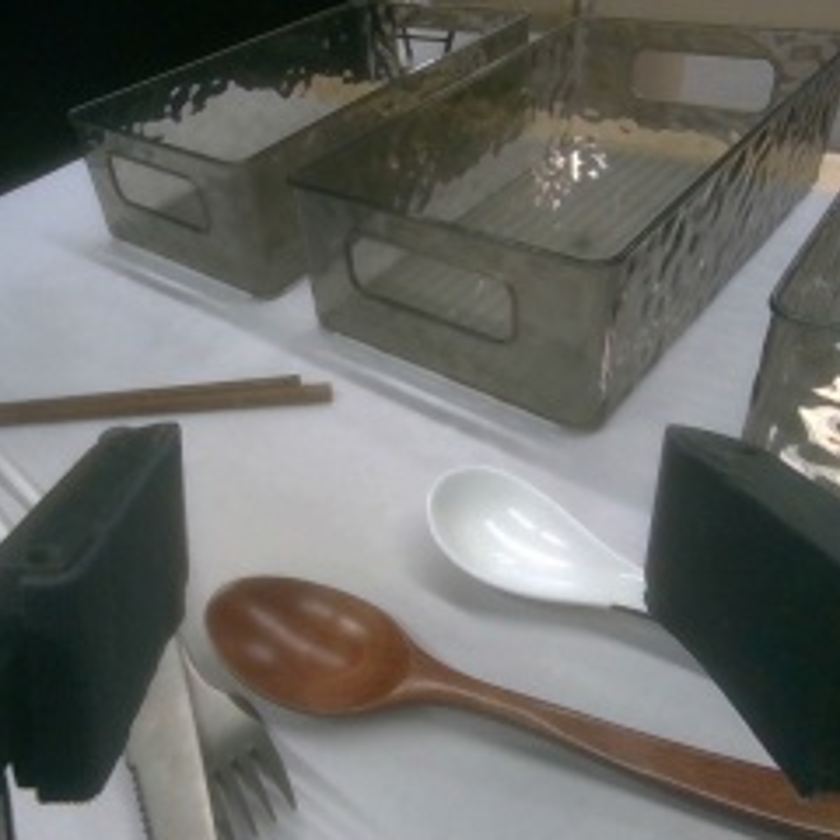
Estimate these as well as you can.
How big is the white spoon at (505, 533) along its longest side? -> 6.9 centimeters
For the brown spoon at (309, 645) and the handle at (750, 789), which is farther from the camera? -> The brown spoon
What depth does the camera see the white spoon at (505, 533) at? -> 25.1 centimeters
